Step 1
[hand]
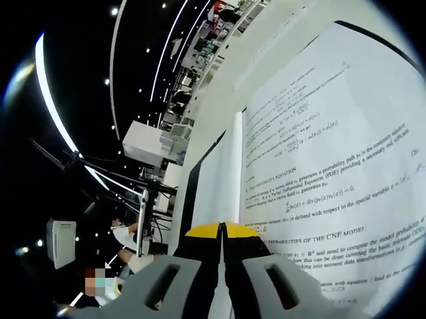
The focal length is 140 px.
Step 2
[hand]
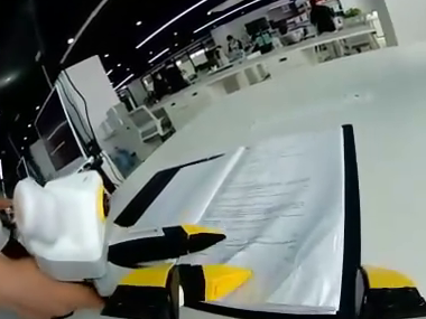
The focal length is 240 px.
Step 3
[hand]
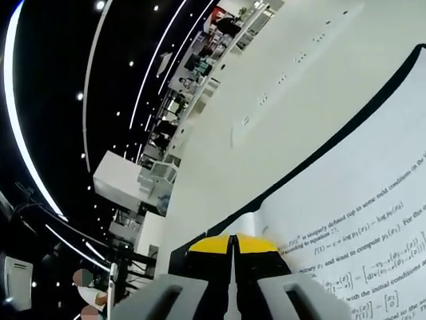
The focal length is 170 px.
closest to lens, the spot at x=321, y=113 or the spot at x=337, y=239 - The spot at x=337, y=239.
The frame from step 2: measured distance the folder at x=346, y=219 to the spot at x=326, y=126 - 0.232 m.
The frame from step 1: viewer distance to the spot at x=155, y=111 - 5.096 m.
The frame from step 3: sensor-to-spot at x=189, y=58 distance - 4.949 m.
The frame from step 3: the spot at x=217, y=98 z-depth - 0.616 m.
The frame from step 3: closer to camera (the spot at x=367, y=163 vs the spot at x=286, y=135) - The spot at x=367, y=163.
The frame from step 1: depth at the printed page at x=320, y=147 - 0.069 m.
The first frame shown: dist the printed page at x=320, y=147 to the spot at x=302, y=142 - 0.015 m.
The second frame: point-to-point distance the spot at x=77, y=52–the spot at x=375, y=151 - 5.030 m.
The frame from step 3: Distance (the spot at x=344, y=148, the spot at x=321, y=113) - 0.052 m.
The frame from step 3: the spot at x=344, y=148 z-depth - 0.073 m.
